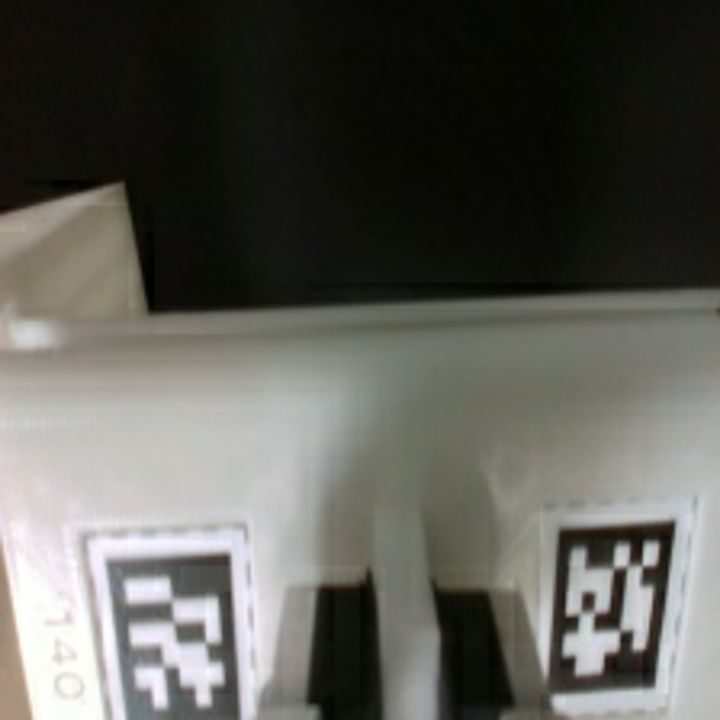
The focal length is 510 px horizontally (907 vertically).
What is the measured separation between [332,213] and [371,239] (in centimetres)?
1.1

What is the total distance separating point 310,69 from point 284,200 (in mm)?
20

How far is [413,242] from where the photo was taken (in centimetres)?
13.4

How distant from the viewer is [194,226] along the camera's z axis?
13.6cm

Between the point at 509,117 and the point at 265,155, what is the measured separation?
62mm

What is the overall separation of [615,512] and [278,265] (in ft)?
0.294

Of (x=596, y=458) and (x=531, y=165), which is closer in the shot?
(x=596, y=458)

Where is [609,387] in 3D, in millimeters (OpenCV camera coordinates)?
(36, 3, 75)

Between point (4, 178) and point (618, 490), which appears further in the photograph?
point (4, 178)

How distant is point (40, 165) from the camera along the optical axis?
0.134m

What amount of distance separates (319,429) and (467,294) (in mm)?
73

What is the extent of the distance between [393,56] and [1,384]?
0.090 metres

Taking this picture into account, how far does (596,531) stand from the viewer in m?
0.079

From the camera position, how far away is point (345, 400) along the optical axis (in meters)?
0.074

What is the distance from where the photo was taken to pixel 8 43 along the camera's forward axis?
12.8cm

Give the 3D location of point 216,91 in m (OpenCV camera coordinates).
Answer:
(-0.037, -0.037, 0.129)

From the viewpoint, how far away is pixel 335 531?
7.7cm

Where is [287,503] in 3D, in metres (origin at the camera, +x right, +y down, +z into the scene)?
(-0.012, 0.013, 0.076)

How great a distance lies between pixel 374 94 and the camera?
12.7cm

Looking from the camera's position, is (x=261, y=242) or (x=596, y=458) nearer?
(x=596, y=458)

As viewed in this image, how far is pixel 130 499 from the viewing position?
0.075 m
